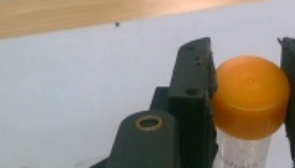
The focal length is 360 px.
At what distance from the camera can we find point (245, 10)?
13.90 inches

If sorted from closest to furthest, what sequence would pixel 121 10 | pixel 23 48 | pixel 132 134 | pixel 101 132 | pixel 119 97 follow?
pixel 132 134 < pixel 101 132 < pixel 119 97 < pixel 23 48 < pixel 121 10

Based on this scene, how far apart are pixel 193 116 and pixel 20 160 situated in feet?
0.682

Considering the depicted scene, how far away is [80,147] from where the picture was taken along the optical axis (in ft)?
0.857

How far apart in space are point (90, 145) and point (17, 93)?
8.2 centimetres

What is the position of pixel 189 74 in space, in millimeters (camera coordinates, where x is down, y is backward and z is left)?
(-2, -87, -11)

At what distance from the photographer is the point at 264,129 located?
0.092 metres

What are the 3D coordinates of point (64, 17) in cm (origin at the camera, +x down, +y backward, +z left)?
(-7.3, -40.0, 8.8)

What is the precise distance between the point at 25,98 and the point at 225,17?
196 millimetres

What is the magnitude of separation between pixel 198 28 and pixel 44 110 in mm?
154

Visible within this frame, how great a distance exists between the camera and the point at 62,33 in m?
0.348

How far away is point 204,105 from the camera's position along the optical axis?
0.078 metres

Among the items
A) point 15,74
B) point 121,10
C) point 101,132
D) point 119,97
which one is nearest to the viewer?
point 101,132

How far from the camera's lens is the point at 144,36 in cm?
33.7

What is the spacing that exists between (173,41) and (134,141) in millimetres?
266

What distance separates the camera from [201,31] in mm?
335

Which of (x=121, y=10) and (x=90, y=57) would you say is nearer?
(x=90, y=57)

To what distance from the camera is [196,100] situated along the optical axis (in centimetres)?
7.7

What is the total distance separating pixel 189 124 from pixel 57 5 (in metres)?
0.368

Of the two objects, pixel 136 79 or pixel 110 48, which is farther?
pixel 110 48

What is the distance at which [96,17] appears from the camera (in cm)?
39.6

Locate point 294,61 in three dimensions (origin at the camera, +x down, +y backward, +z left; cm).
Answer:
(-0.6, -9.2, -4.0)

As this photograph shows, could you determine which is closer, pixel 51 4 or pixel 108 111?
pixel 108 111
